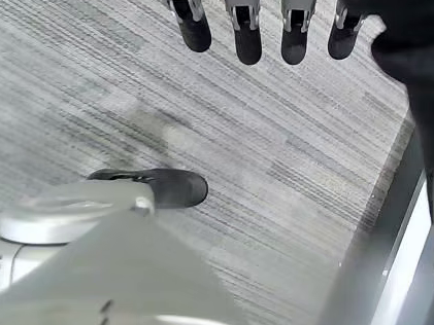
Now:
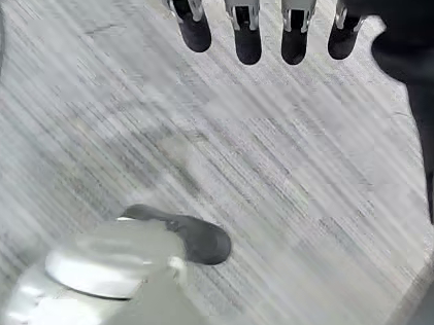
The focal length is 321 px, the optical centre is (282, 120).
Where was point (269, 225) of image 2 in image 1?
[239, 157]
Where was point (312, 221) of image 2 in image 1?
[280, 143]
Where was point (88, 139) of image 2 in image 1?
[20, 118]
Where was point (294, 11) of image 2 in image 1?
on the gripper
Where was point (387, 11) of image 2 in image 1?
on the gripper
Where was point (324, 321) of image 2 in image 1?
[310, 227]
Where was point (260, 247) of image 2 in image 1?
[235, 179]
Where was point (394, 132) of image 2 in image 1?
hidden
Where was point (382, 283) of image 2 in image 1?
[356, 181]
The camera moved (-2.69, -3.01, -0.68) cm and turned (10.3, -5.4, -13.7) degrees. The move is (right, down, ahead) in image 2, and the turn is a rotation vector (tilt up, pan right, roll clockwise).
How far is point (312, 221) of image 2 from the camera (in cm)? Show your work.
Same point in image 1: (280, 143)
Lens distortion: small
With the camera's turn undone = (280, 143) rotated by (-10.3, 5.4, 13.7) degrees = (298, 205)
Shift in y = 205 - 221 = -16 px
Pixels from centre = 205 - 120 = 85 px
Depth = (focal length × move down - pixels from centre × move ahead) / shift = (321 × (-3.01) - 85 × (-0.68)) / (-16) = (-966.21 - (-57.8)) / (-16) = -908.41 / (-16) = 56.8 cm
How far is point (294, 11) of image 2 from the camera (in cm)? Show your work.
Same point in image 1: it moves with the camera, so can't triangulate
Estimated depth ≈ 15.8 cm
